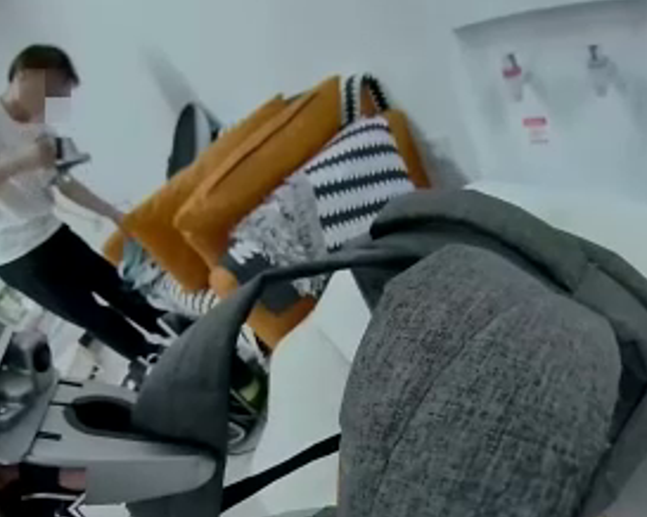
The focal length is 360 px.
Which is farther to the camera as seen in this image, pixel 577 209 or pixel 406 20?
pixel 406 20

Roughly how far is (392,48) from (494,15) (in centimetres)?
50.5

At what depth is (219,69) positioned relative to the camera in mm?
1278

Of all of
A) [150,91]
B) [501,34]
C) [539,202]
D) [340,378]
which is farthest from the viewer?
[150,91]

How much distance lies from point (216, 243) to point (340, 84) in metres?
0.51

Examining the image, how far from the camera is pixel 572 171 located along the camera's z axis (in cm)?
47.4

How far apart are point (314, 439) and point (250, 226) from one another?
0.43 meters

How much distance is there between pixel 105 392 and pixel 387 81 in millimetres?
953

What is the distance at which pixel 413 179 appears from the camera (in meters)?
0.99

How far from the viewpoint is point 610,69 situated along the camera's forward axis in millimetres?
343

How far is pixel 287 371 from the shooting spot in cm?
69.3

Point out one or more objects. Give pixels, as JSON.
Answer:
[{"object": "person", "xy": [17, 183]}, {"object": "padded grey band", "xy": [494, 432]}]

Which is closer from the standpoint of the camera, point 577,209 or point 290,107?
point 577,209

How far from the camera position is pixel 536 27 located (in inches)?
14.36

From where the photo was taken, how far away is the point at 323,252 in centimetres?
74.9

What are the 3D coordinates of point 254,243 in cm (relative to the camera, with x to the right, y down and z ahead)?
(-13.4, -3.1, 70.2)

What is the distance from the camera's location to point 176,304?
1240mm

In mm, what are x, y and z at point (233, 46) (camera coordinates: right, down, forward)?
(-305, -717, 1154)
